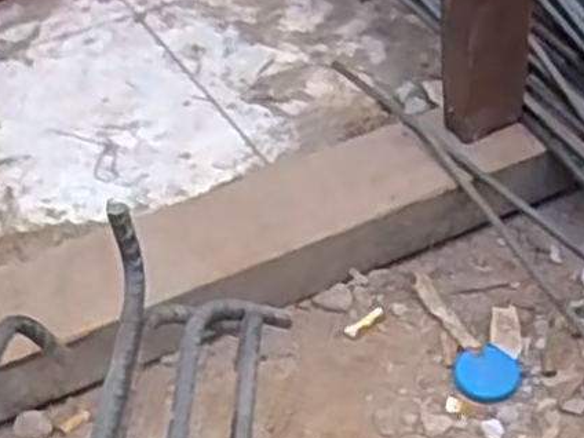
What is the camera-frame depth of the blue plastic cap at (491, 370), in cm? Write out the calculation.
Edges: (452, 375), (522, 375)
Real size across the line of sight ~ 5.9 cm
Size in pixels = 522 - 452 = 70 px
Focal length ~ 940 px
Depth = focal length * real size / size in pixels = 940 * 5.9 / 70 = 79.2 cm
